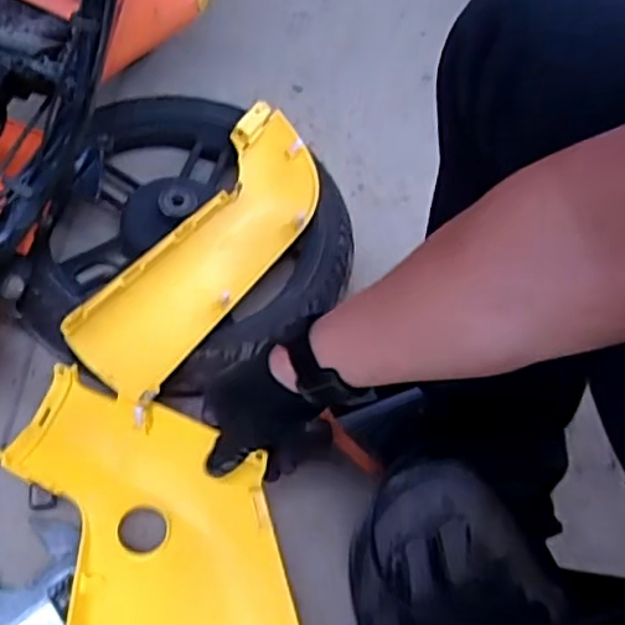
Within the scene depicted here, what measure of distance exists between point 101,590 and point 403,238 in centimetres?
51.6

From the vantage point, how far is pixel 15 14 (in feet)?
2.07

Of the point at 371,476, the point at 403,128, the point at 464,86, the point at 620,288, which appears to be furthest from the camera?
the point at 403,128

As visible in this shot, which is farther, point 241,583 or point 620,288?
point 241,583

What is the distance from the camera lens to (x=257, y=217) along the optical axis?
72.6 centimetres

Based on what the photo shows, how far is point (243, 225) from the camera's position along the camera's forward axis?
0.72m

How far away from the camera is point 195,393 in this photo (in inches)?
26.59

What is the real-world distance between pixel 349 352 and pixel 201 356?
246mm

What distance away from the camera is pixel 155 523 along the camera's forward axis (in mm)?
580

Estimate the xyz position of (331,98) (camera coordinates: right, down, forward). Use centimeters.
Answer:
(2.2, -30.3, 98.6)

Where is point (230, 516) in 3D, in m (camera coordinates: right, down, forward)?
(-0.069, 0.160, 0.564)

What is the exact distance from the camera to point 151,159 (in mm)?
863

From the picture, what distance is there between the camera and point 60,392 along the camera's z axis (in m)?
0.62

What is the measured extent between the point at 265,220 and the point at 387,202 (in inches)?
8.59

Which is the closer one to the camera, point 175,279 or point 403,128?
point 175,279

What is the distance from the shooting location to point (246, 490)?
0.57 metres

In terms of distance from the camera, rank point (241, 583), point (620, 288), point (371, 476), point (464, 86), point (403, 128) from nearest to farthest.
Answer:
point (620, 288)
point (464, 86)
point (241, 583)
point (371, 476)
point (403, 128)

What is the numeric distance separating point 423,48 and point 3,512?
867 millimetres

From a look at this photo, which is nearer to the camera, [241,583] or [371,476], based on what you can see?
[241,583]

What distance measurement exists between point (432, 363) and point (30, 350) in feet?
1.45

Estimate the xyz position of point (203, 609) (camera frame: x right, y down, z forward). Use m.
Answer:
(-0.086, 0.224, 0.542)

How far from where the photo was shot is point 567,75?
0.39 metres

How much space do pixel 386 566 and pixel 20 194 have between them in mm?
429
